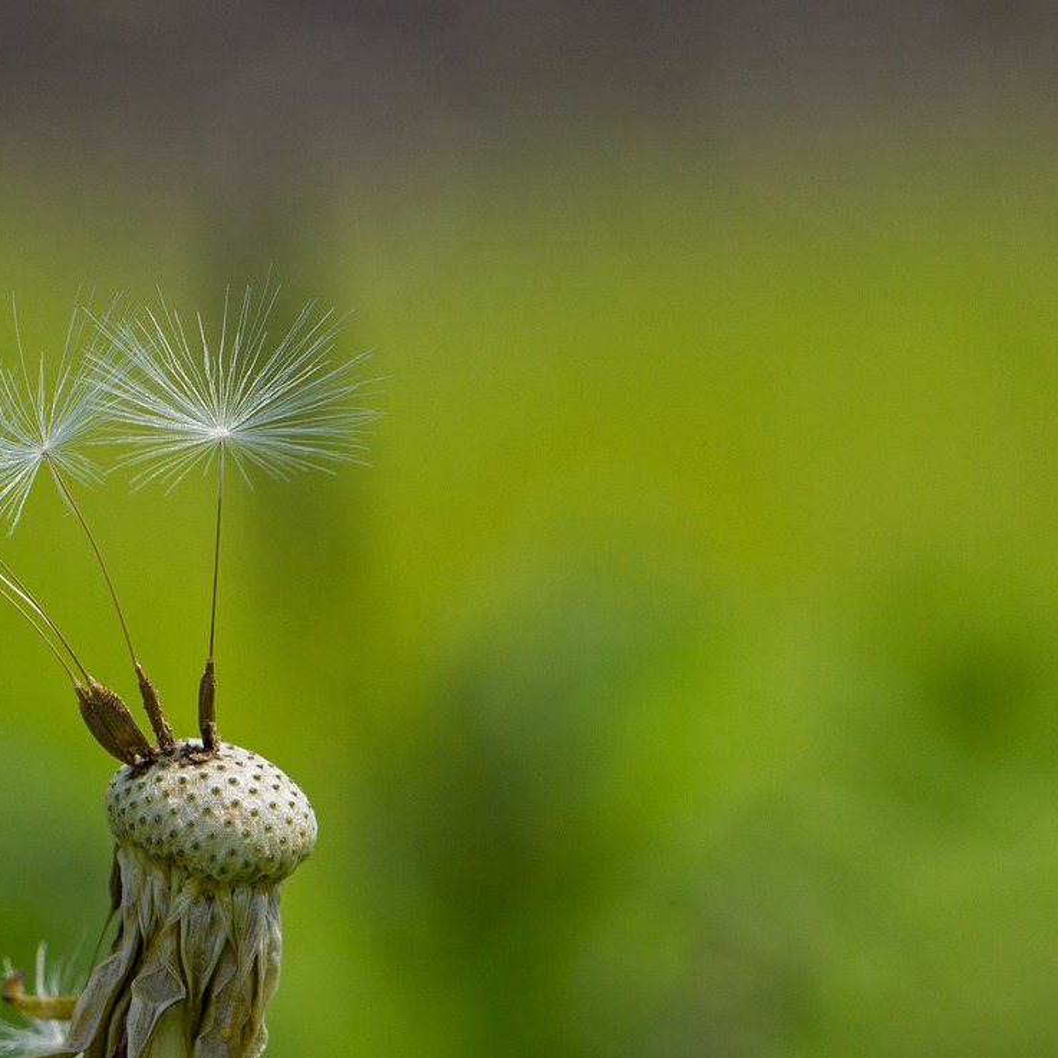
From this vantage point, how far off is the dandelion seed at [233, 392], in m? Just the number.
0.096
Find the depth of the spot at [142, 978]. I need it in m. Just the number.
0.078
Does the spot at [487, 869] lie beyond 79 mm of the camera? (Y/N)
Y
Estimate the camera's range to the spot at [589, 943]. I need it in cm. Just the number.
12.8
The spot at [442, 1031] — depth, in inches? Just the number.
5.2
